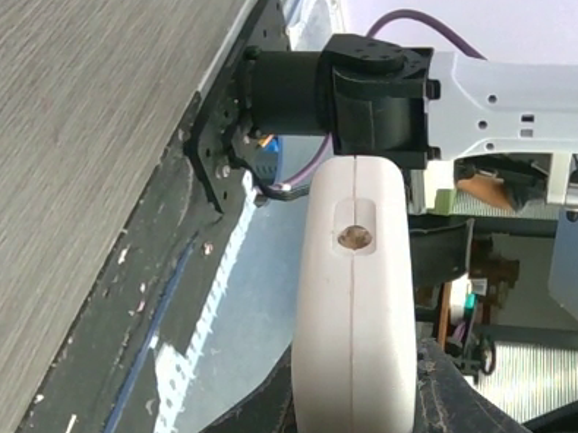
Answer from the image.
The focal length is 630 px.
What's the depth to the remote at 353,307? Answer in a sentence. Answer: The distance between the lens and the remote at 353,307 is 8.3 cm.
What's the z-distance of the spot at pixel 552,324 from the camera? Answer in a sentence. Answer: The spot at pixel 552,324 is at a depth of 418.7 cm.
Is the distance from the camera to the spot at pixel 327,419 smaller than the distance from the camera to the spot at pixel 240,335? (yes/no) Answer: yes
Is the spot at pixel 47,394 less than 64 cm from the camera? (yes/no) Answer: yes
depth from camera for the spot at pixel 139,78
Answer in a sentence. Answer: The spot at pixel 139,78 sits 37.0 cm from the camera.
What's the z-distance of the spot at pixel 231,183 from the camera? Answer in a sentence. Answer: In camera coordinates, the spot at pixel 231,183 has a depth of 47.5 cm.
What depth does the camera see the spot at pixel 142,145 at? Answer in a sentence. Answer: The distance between the camera and the spot at pixel 142,145 comes out to 37.7 cm.
From the spot at pixel 240,335, how far is the remote at 353,307? Answer in a sentence. Answer: Between the spot at pixel 240,335 and the remote at 353,307, the distance is 44.8 cm.
